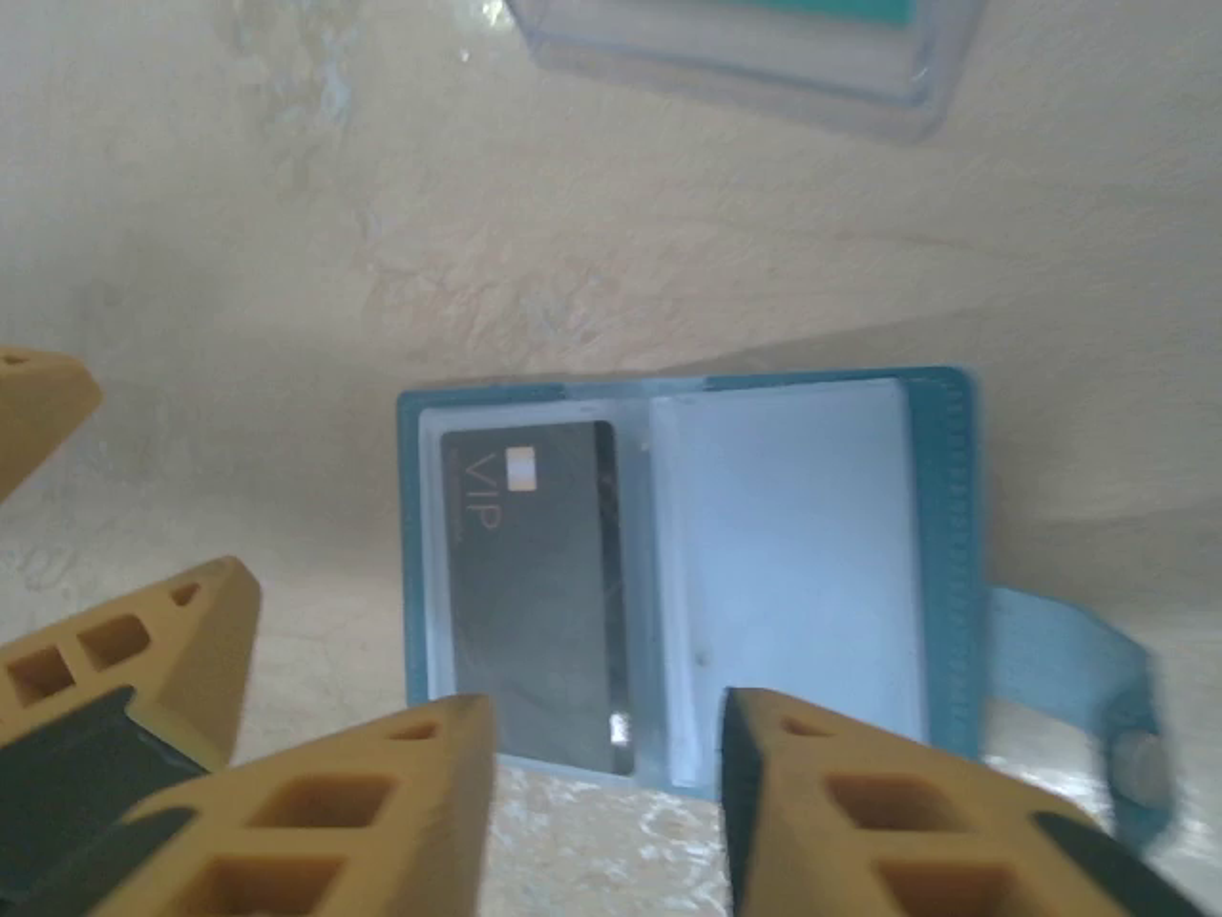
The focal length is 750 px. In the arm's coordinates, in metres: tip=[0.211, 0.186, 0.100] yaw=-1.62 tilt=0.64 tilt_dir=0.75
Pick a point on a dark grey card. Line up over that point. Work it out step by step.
Dark grey card: at (531, 491)
Spot straight below the gripper: (783, 602)
Gap right in the image ≈ -0.064 m
Gap up in the image ≈ 0.022 m
Image right, in the arm's axes = (cos(yaw), sin(yaw)) = (cos(-1.62), sin(-1.62)) = (-0.049, -0.999)
Image up, in the arm's axes = (-sin(yaw), cos(yaw)) = (0.999, -0.049)
Move = gap right · image right + gap up · image up = -0.064 · (-0.049, -0.999) + 0.022 · (0.999, -0.049) = (0.025, 0.063) m
Target = tip + move = (0.211, 0.186) + (0.025, 0.063) = (0.236, 0.249) m
Distance to move = √(0.025² + 0.063²) = 0.068 m
Lined up to begin with (within 0.02 m)? 0.068 ≥ 0.02, so no
